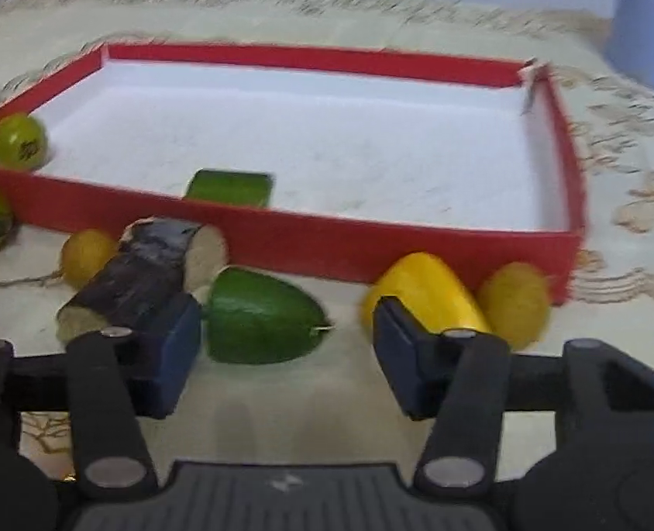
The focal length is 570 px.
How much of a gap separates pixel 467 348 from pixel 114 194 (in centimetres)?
18.1

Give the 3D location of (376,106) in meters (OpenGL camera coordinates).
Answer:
(0.033, 0.103, -0.366)

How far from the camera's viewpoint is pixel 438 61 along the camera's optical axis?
353 millimetres

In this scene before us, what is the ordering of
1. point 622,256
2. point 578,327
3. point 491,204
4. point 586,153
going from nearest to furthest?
point 578,327 → point 622,256 → point 491,204 → point 586,153

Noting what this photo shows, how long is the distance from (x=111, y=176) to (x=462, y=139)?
0.204 meters

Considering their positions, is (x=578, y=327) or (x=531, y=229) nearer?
(x=578, y=327)

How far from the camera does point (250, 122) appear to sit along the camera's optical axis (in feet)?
1.145

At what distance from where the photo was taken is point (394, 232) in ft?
0.686

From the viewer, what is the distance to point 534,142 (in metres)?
0.317

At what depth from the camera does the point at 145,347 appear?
9.5 cm

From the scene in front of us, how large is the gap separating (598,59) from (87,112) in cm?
43.8

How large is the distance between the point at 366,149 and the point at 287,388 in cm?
17.2

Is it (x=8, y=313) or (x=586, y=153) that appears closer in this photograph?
(x=8, y=313)

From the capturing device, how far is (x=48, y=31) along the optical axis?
561mm

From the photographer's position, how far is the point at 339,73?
0.370m

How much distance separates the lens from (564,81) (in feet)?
1.372

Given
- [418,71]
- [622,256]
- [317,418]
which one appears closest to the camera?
[317,418]

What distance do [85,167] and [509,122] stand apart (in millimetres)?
259

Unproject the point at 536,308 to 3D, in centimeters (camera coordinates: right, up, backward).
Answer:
(7.2, -1.7, -19.1)

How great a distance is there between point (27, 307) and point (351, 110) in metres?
0.234

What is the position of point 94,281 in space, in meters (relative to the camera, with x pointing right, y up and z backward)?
(-0.078, -0.007, -0.186)

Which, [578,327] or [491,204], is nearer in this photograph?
[578,327]

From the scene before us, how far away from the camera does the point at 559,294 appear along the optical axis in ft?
0.705
